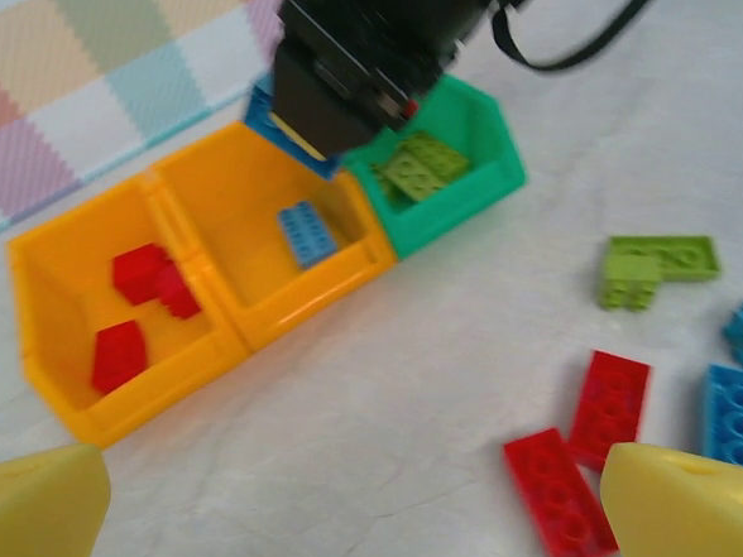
[request] Does the red lego at (566, 512) fail to be nearer the lens than the blue lego at (311, 243)?
[reply] No
[request] If the lens is focused on the red lego at (566, 512), should I tell the photographer to turn the focus nearer or farther to sharpen the blue lego at (311, 243)?
[reply] Farther
[request] From the camera's perspective, should a hand pushing the red lego at (566, 512) sideways toward the gripper start on its left or right side?
[reply] Right
[request] Suppose the picture is rotated 180 degrees. Which side of the gripper would the red lego at (566, 512) then be on, left or right?
[reply] Left
[request] If you rotated this photo by 180 degrees, would the blue lego at (311, 243) be the higher of the two, compared with the red lego at (566, 512)?
[reply] No
